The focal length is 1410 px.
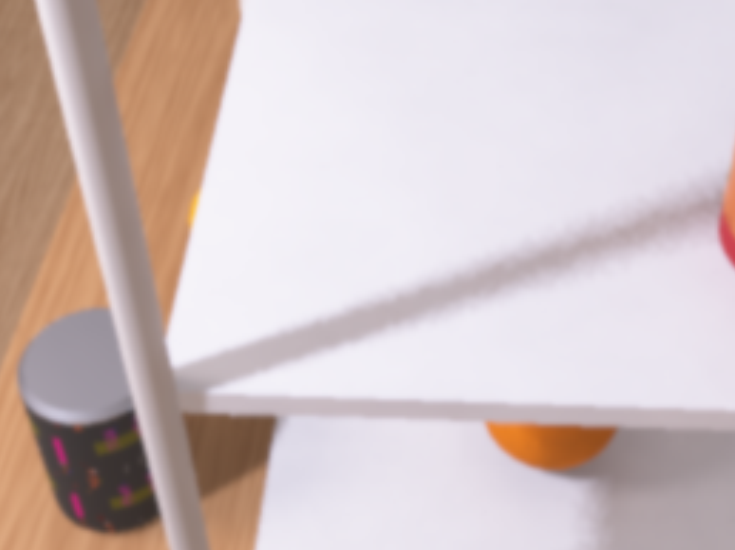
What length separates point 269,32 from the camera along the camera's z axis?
25.45 inches

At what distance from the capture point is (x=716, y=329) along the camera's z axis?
52.4 centimetres

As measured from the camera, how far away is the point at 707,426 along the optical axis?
508 mm

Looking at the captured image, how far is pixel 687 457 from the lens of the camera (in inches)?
31.58

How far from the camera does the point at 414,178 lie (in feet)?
1.908

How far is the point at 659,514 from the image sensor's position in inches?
30.68
